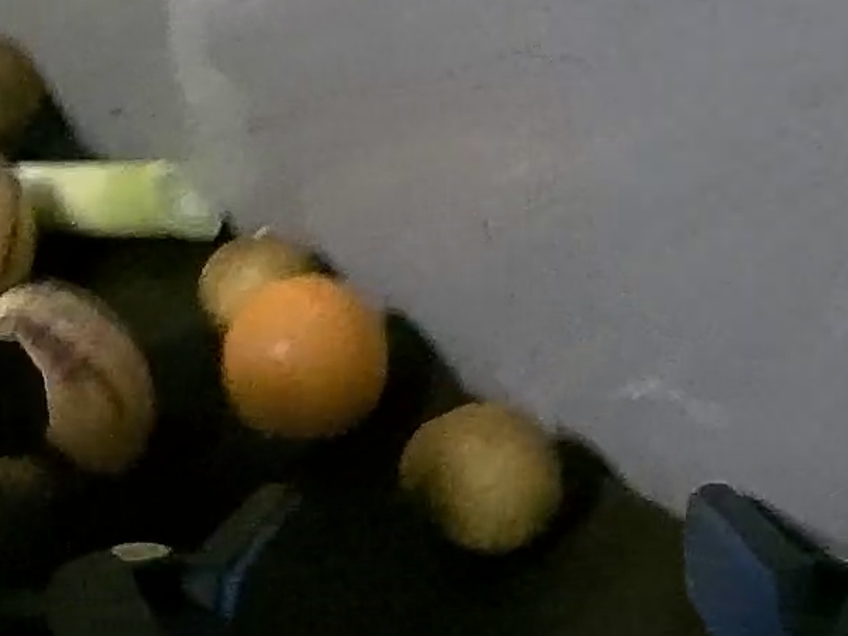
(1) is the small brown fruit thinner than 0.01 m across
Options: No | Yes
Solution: No
